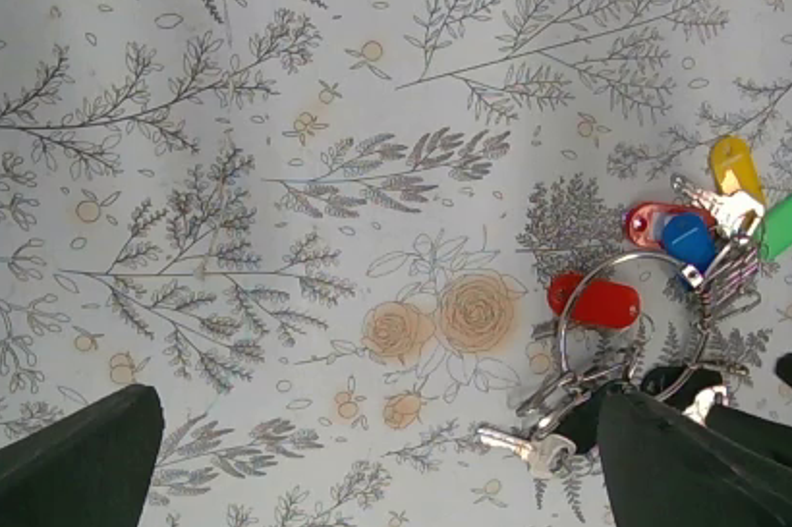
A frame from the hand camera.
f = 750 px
If this picture were rotated 90 degrees clockwise, which of the red-headed key seen at (x=607, y=302) or the yellow key seen at (x=731, y=161) would be further left?
Answer:
the red-headed key
Would a rightward sideways sweep of the gripper, in the camera's view, be the direction that could clip the yellow key seen at (x=731, y=161)?
Answer:
yes
Which side edge of the image is the red-headed key seen at (x=607, y=302) not nearer to than the yellow key seen at (x=731, y=161), right or left?
Answer:
right
